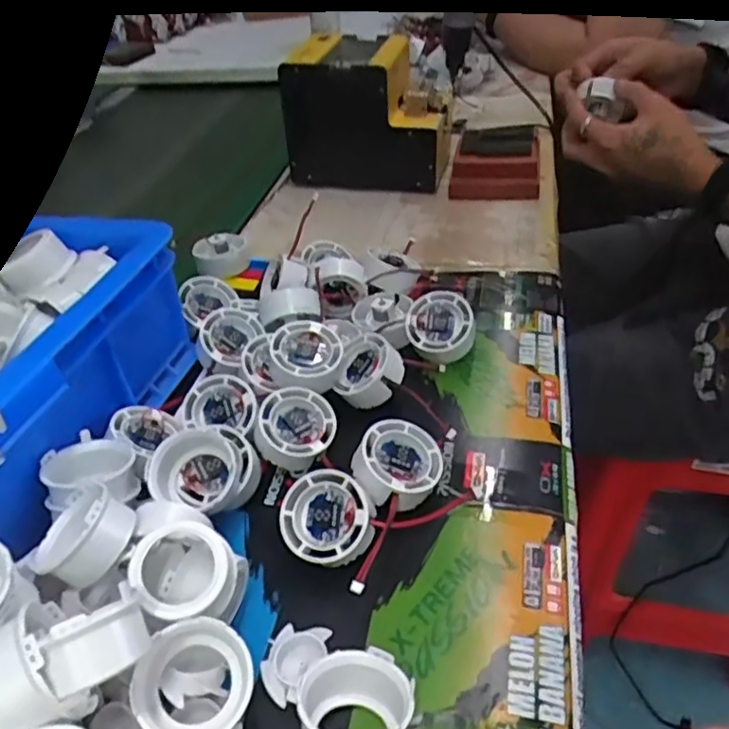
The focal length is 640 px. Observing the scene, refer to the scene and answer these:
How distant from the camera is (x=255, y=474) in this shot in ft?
1.397

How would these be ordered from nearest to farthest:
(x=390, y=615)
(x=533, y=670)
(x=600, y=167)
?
(x=533, y=670), (x=390, y=615), (x=600, y=167)

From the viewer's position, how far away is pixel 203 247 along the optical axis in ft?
2.140

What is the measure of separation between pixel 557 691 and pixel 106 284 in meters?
0.372

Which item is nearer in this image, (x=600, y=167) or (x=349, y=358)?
(x=349, y=358)

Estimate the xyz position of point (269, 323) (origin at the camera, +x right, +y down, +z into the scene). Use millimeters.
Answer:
(-81, -35, 549)

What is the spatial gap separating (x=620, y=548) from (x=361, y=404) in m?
0.566

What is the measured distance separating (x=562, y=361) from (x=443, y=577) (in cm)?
22.1

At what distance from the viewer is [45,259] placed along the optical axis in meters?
0.471

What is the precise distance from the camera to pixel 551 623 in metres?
0.349

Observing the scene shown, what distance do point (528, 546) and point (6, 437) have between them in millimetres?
299

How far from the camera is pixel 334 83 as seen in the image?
2.424ft

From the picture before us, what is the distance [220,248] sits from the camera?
65.5 centimetres

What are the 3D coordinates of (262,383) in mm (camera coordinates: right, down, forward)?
(-77, 15, 486)

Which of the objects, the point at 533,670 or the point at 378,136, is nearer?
the point at 533,670

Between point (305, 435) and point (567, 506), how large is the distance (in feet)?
0.593

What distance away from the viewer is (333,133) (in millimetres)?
776

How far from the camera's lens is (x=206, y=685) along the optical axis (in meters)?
0.321

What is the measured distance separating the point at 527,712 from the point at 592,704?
2.670 ft

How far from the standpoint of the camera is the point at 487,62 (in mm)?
1097

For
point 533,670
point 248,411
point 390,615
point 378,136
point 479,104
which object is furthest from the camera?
point 479,104

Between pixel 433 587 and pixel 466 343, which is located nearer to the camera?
pixel 433 587

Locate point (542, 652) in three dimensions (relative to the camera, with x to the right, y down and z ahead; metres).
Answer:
(0.093, 0.151, 0.336)
